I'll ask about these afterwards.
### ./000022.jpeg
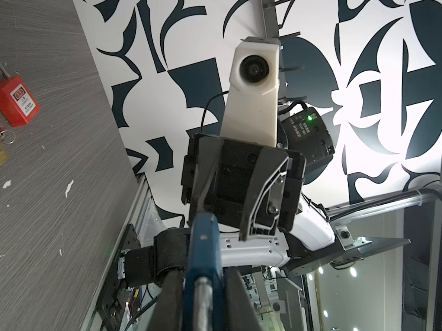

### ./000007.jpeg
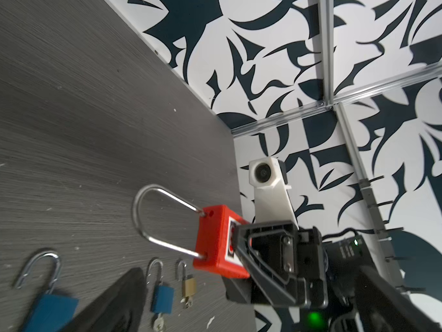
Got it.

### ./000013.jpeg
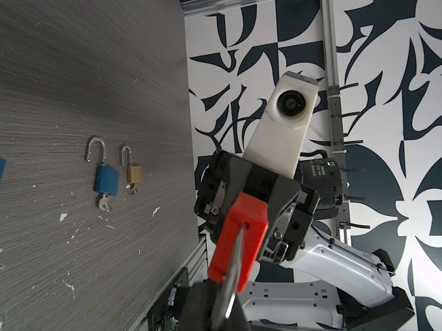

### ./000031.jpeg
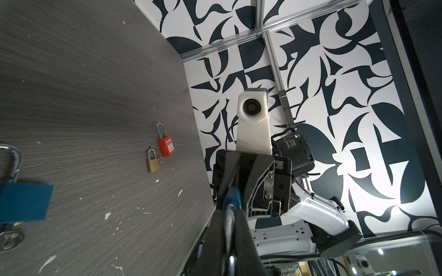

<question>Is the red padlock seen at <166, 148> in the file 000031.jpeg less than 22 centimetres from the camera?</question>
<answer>nope</answer>
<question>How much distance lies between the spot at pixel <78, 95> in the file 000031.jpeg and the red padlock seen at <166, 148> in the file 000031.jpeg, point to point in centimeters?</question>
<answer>21.4</answer>
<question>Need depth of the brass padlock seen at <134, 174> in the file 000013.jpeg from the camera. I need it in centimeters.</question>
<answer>41.6</answer>
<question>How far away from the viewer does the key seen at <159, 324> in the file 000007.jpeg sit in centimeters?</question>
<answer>36.4</answer>
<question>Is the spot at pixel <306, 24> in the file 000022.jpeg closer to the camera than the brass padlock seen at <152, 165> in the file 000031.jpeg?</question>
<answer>nope</answer>
